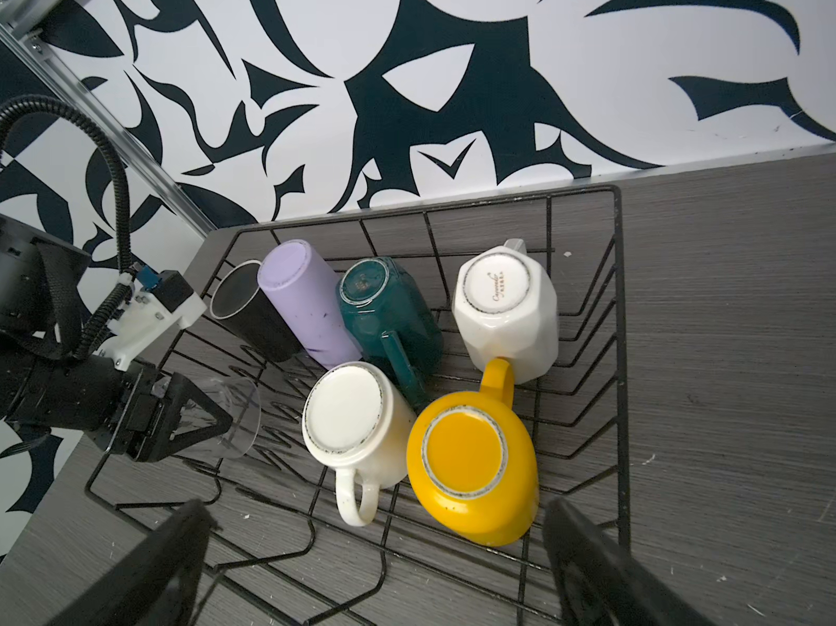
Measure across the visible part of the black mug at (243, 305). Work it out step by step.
True size ≈ 11.4 cm
Edges: (227, 274), (271, 361)
Size in the image = √((271 − 227)² + (361 − 274)²) = 97 px
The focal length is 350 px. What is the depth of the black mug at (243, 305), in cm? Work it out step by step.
Depth = focal length × true size ÷ size in the image = 350 × 11.4 ÷ 97 = 41.1 cm
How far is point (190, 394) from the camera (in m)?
0.309
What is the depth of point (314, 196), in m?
0.668
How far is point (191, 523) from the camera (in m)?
0.084
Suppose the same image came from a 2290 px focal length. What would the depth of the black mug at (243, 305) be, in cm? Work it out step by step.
Depth = focal length × true size ÷ size in the image = 2290 × 11.4 ÷ 97 = 269.1 cm
